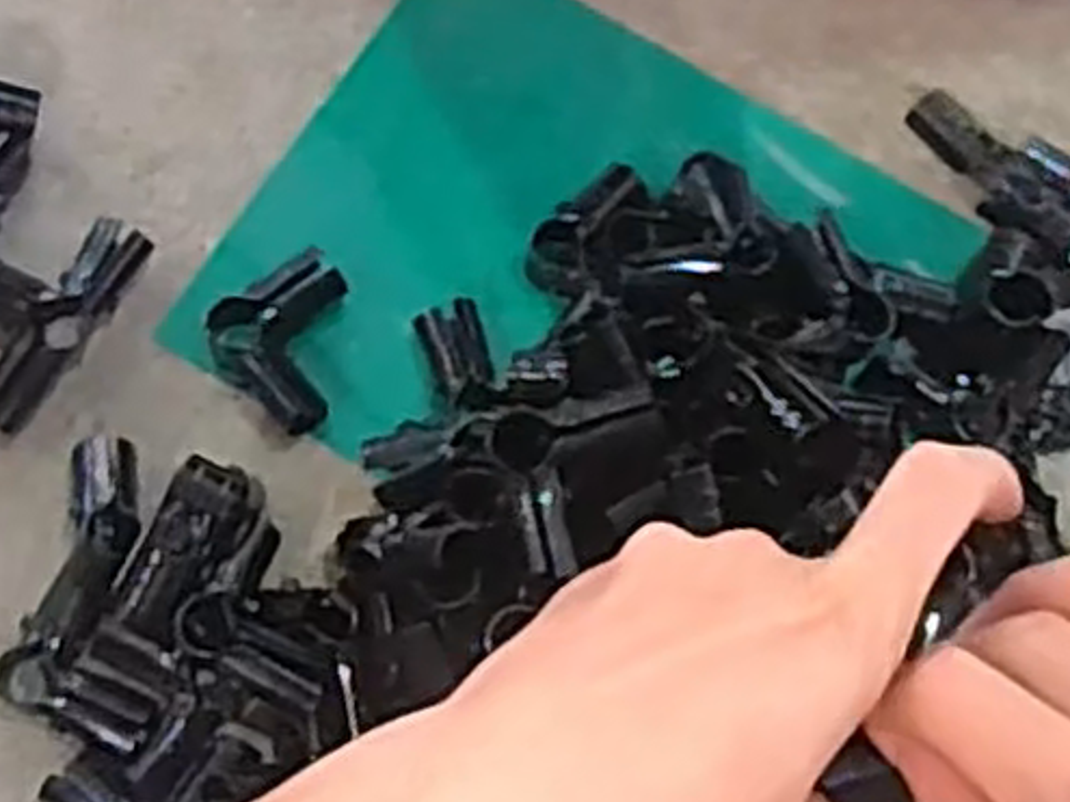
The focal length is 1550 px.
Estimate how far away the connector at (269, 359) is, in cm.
84.5
